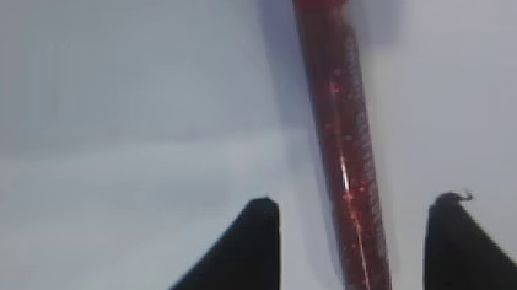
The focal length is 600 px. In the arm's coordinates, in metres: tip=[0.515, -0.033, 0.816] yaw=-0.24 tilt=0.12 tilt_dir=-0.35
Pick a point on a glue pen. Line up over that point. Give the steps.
Glue pen: pixel (337, 127)
Going straight down, the gripper lands at: (332, 144)
Offset right in the picture ≈ 0.001 m
Offset up in the picture ≈ 0.005 m
Picture right, in the arm's axes = (cos(yaw), sin(yaw)) = (cos(-0.24), sin(-0.24)) = (0.971, -0.238)
Picture up, in the arm's axes = (-sin(yaw), cos(yaw)) = (0.238, 0.971)
Move = offset right × picture right + offset up × picture up = 0.001 × (0.971, -0.238) + 0.005 × (0.238, 0.971) = (0.002, 0.005) m
Goal = tip + move = (0.515, -0.033) + (0.002, 0.005) = (0.517, -0.028) m
Length of the move = √(0.002² + 0.005²) = 0.005 m
Lined up before the move (within 0.02 m)? 0.005 < 0.02, so yes
